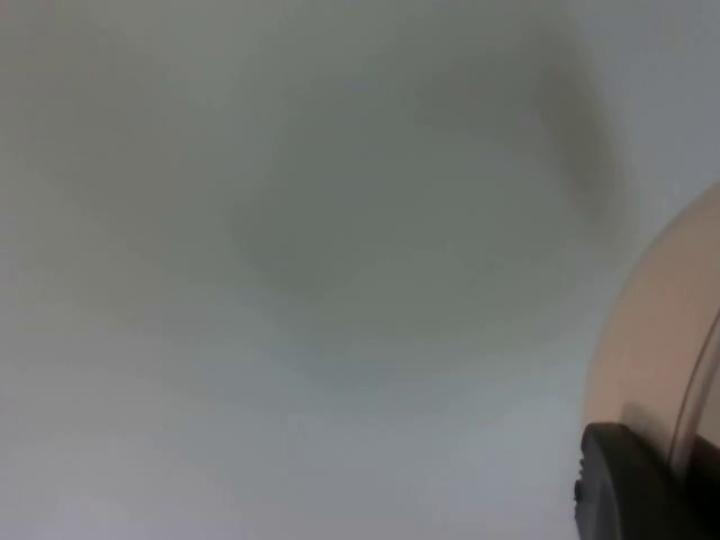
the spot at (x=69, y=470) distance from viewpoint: 27.3 centimeters
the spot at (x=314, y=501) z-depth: 28.5 centimeters
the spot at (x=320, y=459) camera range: 28.3 centimeters
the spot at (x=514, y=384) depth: 28.8 centimeters
